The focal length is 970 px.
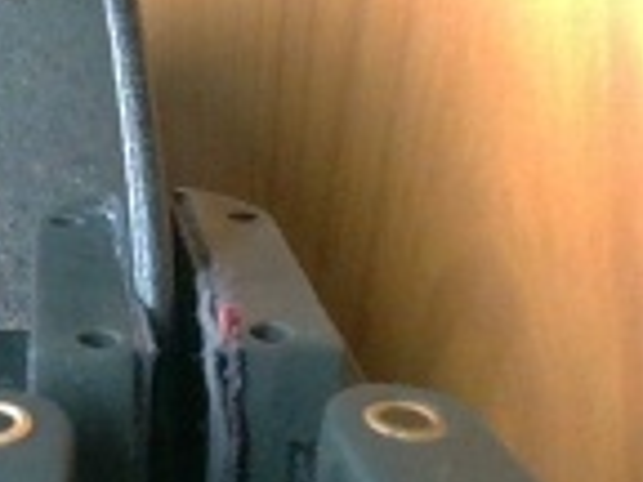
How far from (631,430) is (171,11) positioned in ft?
0.402

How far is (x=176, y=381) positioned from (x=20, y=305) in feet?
0.257

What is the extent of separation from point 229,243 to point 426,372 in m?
0.052

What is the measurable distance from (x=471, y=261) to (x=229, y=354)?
6.6 centimetres

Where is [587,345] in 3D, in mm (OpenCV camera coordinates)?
(33, 14, 135)

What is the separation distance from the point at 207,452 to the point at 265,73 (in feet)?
0.336

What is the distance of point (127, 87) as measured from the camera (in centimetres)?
10.8

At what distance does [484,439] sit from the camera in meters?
0.080

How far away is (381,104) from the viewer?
162 mm

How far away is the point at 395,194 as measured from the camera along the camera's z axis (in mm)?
159

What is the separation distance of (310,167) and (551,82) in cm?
4.5

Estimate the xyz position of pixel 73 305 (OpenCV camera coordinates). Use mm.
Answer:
(-25, 6, 94)

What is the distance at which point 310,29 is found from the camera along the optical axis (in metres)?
0.174

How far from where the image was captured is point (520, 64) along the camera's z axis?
145mm

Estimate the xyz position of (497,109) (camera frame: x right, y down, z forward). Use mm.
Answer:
(23, -18, 147)

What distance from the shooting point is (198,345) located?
0.099 meters

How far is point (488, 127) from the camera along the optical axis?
0.148 meters

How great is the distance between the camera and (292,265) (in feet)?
0.353
